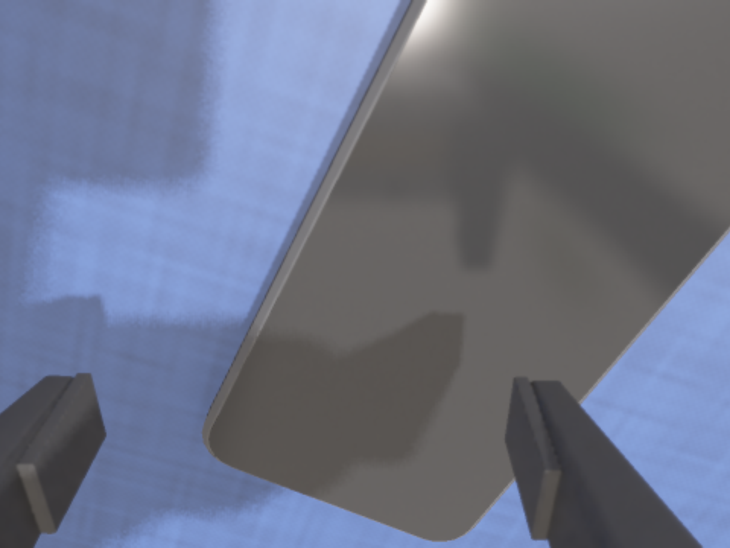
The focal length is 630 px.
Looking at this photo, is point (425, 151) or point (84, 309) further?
point (84, 309)

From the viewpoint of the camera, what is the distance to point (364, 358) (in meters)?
0.134

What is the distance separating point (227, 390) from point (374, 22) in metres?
0.083

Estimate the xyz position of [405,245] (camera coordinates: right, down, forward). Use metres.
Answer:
(0.008, -0.005, 0.121)

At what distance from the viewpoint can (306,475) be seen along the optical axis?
5.93 inches

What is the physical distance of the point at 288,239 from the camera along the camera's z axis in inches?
5.13

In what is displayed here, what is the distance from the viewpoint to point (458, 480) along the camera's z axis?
0.493ft

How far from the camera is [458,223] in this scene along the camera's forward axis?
119 millimetres

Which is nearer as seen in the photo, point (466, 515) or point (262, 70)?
point (262, 70)

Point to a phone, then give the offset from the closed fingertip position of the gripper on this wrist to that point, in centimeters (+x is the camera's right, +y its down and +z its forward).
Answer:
(508, 233), offset (3.7, -2.9, 1.8)

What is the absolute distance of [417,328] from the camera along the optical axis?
13.0 cm

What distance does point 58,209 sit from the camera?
128mm

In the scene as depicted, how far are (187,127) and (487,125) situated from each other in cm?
5.6

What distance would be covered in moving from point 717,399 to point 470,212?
80mm

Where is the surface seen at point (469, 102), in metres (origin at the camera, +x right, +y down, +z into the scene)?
(0.018, -0.030, 0.108)

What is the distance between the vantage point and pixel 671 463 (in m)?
0.157

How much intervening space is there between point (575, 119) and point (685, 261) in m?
0.037

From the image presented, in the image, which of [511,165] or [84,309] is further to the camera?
[84,309]
